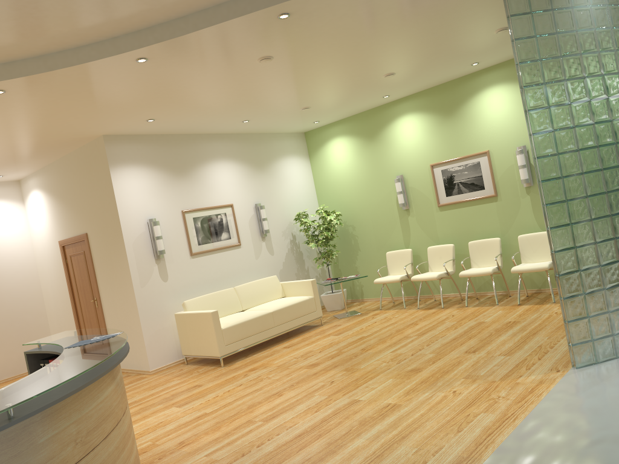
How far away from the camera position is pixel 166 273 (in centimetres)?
775

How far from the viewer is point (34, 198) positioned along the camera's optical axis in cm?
915

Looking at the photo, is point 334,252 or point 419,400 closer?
point 419,400

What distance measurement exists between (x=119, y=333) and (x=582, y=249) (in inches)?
147

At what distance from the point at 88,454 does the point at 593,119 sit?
14.7 feet

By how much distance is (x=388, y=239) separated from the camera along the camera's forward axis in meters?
9.38

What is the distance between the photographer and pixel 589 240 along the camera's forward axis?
4526mm

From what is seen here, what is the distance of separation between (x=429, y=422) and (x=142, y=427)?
282cm

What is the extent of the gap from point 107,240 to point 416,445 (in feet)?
18.2

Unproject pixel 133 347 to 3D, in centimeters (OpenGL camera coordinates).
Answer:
(-249, -163, -759)

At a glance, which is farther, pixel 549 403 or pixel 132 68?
pixel 132 68

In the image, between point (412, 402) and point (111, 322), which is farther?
point (111, 322)

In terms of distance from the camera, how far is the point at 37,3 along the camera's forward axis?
147 inches

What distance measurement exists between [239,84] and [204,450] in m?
3.92

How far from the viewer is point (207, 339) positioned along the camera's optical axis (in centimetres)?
709

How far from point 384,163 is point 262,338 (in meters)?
3.71

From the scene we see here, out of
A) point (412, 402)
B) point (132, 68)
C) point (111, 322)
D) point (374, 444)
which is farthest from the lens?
point (111, 322)

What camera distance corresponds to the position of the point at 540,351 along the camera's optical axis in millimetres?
5121

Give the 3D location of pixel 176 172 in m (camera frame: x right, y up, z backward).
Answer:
(-2.01, 0.90, -8.10)

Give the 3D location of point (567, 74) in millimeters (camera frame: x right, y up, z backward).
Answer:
(2170, 1330, -4512)

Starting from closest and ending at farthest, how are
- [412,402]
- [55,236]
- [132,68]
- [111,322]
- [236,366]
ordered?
[412,402], [132,68], [236,366], [111,322], [55,236]

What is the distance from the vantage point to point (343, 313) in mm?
9042

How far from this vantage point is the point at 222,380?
632cm
